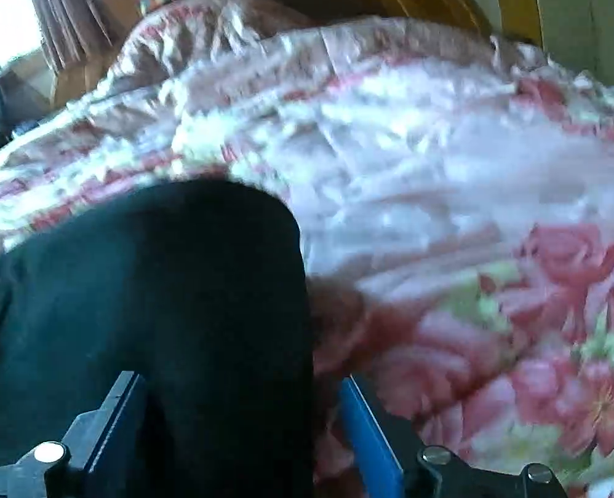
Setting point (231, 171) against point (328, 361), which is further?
point (231, 171)

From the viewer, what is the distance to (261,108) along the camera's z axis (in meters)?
0.463

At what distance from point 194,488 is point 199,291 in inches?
2.79

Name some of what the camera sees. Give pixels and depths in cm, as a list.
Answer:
- pants (152,311): 13.1 cm

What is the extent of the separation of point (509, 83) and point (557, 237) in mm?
237

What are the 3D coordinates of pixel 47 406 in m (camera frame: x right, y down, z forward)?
(-0.113, 0.070, 0.128)

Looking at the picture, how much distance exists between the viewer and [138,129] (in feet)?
1.996

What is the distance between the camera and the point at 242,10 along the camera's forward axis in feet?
3.842

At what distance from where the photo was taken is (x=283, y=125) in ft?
1.285

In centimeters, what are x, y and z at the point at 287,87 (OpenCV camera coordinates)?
(-2.1, -23.3, 51.2)

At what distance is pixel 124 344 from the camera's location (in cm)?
12.7

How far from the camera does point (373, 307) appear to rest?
0.177 meters

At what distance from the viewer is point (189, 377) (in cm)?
11.5

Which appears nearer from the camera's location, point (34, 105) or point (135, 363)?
point (135, 363)

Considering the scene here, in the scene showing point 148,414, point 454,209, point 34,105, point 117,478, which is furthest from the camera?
point 34,105

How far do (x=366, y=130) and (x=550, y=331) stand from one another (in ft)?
0.857

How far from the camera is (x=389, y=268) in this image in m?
0.198

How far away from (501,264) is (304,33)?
60.1 cm
